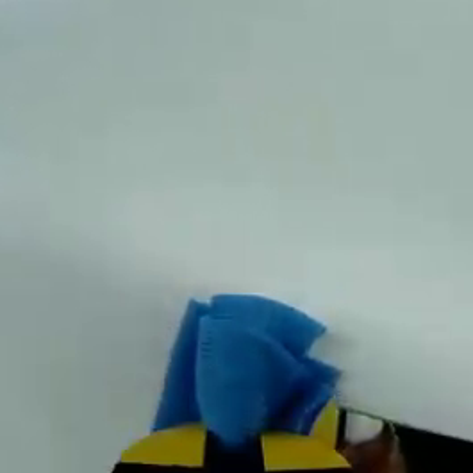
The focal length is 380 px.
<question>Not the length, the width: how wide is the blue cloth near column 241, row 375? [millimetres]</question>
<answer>It's about 53 mm across.</answer>
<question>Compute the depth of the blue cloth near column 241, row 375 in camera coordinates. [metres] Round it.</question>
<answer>0.10 m, roughly.</answer>
